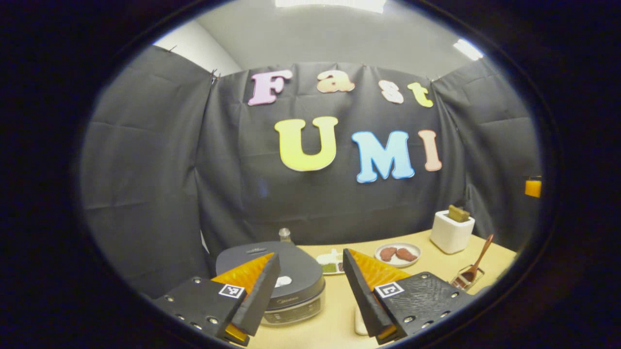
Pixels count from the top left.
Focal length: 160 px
Of the two, point (248, 69) and point (206, 224), the farther is point (248, 69).
Point (265, 135) has a depth from the camera of 85.0 centimetres.
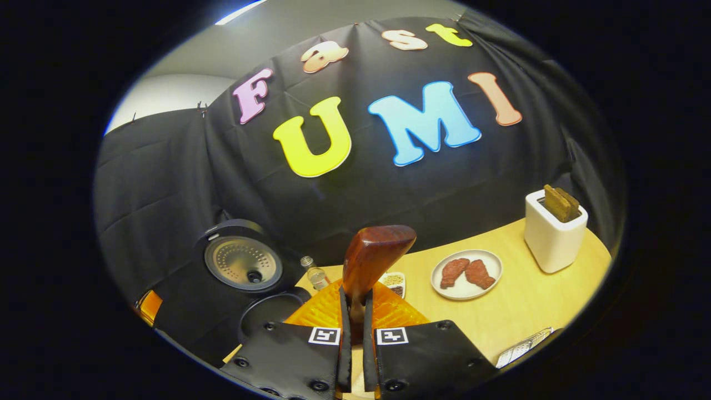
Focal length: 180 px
Of the two, point (242, 266) and point (301, 224), the farther is point (301, 224).
Point (358, 142) has a depth from the camera of 66.5 centimetres.
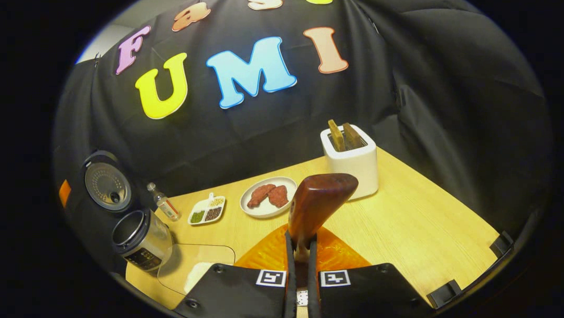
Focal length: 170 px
Point (404, 68) has a depth from the camera of 55.5 centimetres.
